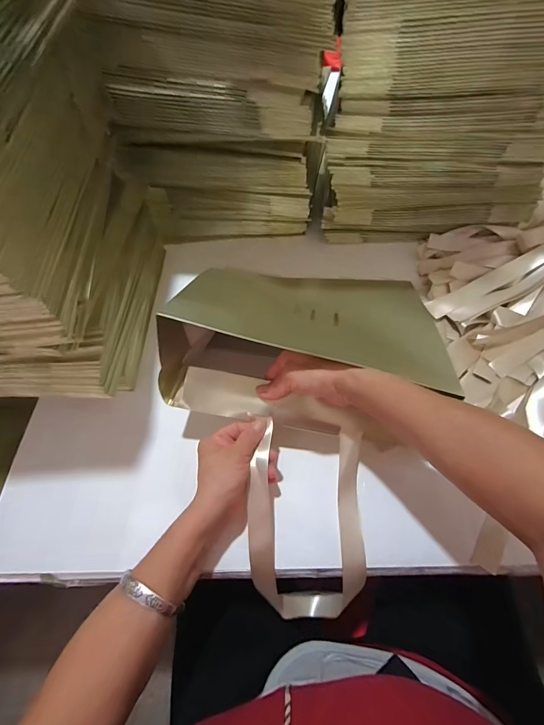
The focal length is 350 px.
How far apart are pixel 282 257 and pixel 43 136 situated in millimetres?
420

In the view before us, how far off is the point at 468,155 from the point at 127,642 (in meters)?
0.683

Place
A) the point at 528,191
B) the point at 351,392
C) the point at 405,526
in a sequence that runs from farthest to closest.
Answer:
1. the point at 528,191
2. the point at 405,526
3. the point at 351,392

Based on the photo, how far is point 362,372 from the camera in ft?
1.083

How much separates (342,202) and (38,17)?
416 millimetres

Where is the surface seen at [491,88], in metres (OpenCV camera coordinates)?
(0.266, -0.332, 0.426)

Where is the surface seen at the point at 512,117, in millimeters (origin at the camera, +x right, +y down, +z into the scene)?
(299, -305, 437)

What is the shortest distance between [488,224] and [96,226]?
0.575 metres

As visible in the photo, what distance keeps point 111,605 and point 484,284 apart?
1.940 ft

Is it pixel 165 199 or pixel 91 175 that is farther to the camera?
pixel 165 199

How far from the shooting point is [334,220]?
593 millimetres

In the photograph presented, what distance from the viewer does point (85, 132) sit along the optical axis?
37.5 cm

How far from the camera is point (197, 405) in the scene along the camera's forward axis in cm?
40.5

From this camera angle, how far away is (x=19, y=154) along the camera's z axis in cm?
27.6

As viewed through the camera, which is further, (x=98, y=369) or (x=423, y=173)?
(x=423, y=173)

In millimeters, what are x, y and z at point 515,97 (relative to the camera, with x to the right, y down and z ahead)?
(295, -322, 427)

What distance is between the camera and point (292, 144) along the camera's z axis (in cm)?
50.0

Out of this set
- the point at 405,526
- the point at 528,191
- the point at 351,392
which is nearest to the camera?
the point at 351,392

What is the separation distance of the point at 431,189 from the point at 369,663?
618mm

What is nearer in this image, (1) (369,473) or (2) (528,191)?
(1) (369,473)

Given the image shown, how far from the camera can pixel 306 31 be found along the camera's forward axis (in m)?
0.379

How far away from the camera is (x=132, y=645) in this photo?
0.951 feet

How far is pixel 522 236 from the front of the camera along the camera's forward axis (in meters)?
0.528
